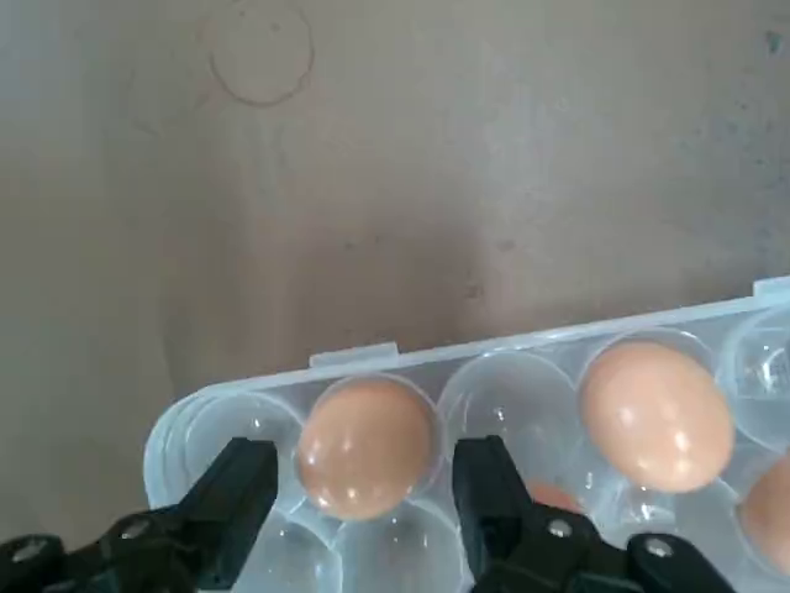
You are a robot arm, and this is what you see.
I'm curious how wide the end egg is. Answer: 43 millimetres
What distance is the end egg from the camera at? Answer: 144 millimetres
